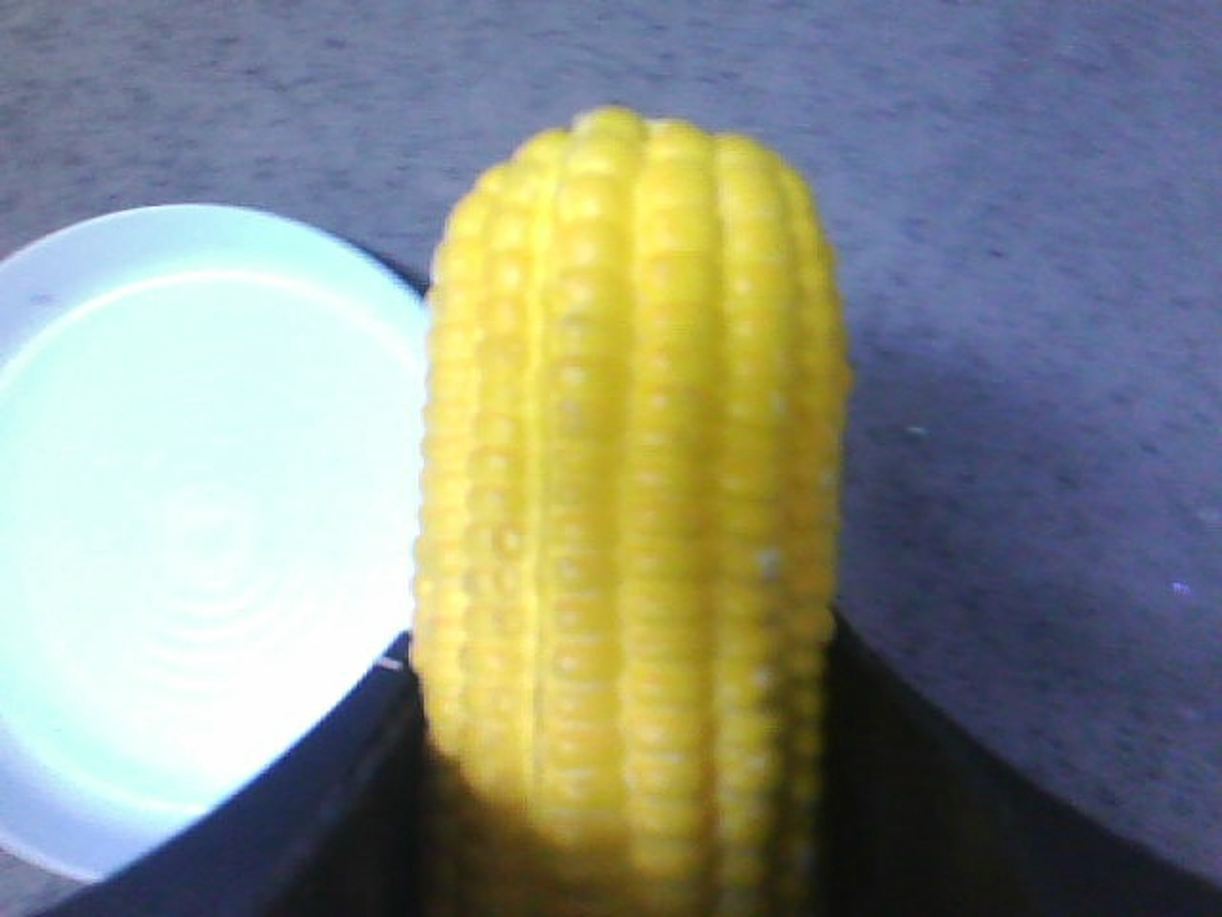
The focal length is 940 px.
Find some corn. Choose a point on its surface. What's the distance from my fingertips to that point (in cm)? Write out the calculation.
Where the fingertips would meet: pixel (628, 694), depth ~ 11.7 cm
Corn: pixel (638, 383), depth ~ 9.0 cm
Ahead = object depth - fingertip depth = 9.0 - 11.7 = -2.7 cm
Right of the fingertips ~ 0.0 cm
Down from the fingertips ~ -3.7 cm
Total distance = sqrt(ahead**2 + right**2 + down**2) = sqrt((-2.7)**2 + 0.0**2 + (-3.7)**2) = 4.6 cm
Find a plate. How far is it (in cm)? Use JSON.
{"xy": [214, 363], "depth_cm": 27.9}
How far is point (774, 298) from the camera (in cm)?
9.4
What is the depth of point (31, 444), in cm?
27.8
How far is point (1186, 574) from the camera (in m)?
0.25
